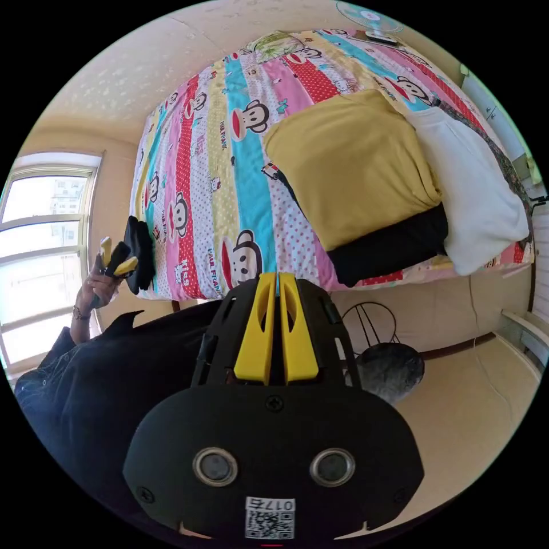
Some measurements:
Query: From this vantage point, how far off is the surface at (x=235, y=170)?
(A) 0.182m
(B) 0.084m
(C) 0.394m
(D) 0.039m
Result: C
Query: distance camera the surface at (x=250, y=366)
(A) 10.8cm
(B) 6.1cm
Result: B
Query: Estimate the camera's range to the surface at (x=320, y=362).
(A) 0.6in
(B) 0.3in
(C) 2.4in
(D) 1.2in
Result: C
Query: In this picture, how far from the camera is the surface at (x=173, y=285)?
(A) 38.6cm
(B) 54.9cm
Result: B
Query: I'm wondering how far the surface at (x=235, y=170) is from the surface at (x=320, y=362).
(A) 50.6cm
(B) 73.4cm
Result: A
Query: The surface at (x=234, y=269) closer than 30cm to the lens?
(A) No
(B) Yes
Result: A
